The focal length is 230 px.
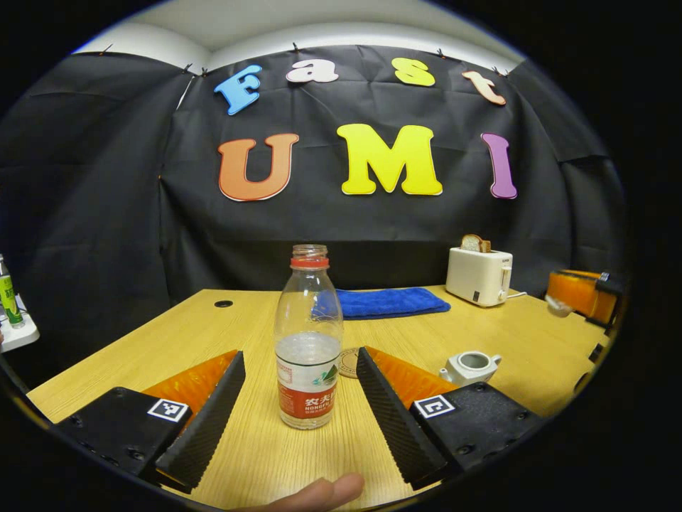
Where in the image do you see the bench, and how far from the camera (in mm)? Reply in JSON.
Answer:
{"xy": [247, 320], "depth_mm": 455}

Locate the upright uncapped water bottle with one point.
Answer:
[308, 341]

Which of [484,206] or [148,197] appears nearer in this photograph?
[148,197]

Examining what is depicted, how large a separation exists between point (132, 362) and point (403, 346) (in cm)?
46.4

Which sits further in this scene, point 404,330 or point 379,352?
point 404,330

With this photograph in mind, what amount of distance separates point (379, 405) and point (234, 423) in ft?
0.593

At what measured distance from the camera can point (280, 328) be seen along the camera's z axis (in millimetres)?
153

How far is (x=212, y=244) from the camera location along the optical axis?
2.215 feet

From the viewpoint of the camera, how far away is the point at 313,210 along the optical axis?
0.689 meters

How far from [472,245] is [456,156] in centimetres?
38.2

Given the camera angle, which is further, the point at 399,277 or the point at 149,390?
the point at 399,277

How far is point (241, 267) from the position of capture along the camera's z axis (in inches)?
27.65

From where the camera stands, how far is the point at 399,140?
67.1 centimetres

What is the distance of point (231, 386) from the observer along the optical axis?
9.7cm

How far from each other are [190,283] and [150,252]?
200 mm

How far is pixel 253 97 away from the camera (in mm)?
662

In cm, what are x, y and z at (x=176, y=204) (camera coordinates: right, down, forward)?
(-58.6, -22.0, 63.8)

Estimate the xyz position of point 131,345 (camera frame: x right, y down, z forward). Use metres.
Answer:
(-0.366, 0.189, 0.241)

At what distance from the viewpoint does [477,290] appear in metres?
0.542
